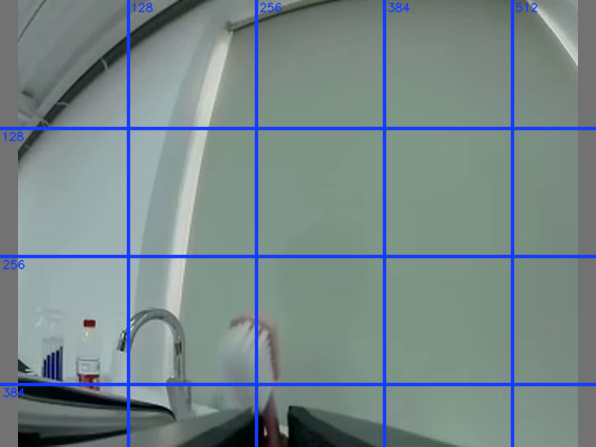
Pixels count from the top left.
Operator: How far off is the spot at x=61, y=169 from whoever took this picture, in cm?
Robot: approx. 117.7 cm
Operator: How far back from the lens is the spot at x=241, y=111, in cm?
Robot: approx. 95.9 cm
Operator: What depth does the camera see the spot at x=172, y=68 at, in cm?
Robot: approx. 101.6 cm
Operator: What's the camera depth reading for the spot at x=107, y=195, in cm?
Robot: approx. 82.2 cm
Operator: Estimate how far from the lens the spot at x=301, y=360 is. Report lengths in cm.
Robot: approx. 56.4 cm
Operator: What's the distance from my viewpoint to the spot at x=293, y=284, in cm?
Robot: approx. 64.6 cm
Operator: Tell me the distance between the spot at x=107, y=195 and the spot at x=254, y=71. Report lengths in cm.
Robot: approx. 78.8 cm
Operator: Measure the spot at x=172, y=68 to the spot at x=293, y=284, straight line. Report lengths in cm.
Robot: approx. 110.3 cm
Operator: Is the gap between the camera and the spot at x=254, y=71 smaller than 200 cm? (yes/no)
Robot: yes
